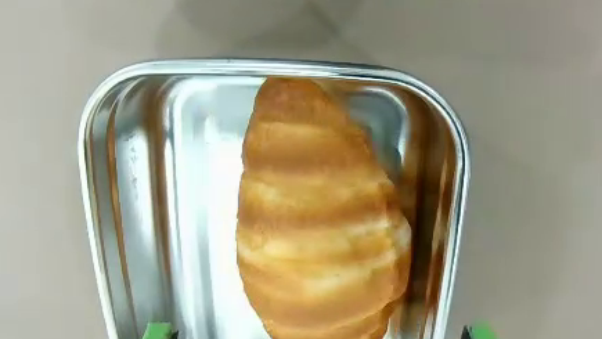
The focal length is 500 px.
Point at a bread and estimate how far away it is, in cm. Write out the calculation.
Pixel: (323, 233)
Edges: (237, 237), (410, 237)
Size in the image = 410 − 237 = 173 px
Real size ≈ 6.5 cm
Depth = focal length × real size / size in the image = 500 × 6.5 / 173 = 18.8 cm
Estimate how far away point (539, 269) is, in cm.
22.2
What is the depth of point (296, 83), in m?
0.176
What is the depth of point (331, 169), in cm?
17.5
